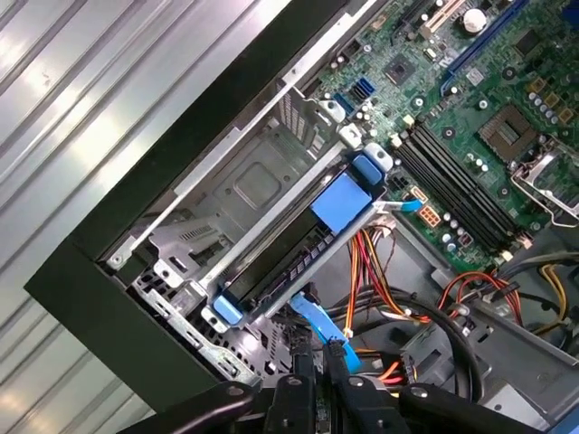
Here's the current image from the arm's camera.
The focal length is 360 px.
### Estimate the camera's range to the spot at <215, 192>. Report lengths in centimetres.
34.4 centimetres

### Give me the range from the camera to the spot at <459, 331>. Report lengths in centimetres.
26.7 centimetres

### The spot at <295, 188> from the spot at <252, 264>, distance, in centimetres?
4.8 centimetres

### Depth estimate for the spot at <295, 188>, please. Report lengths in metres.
0.193 metres

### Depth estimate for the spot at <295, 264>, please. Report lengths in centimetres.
19.7 centimetres

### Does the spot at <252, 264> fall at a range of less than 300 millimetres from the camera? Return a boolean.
true

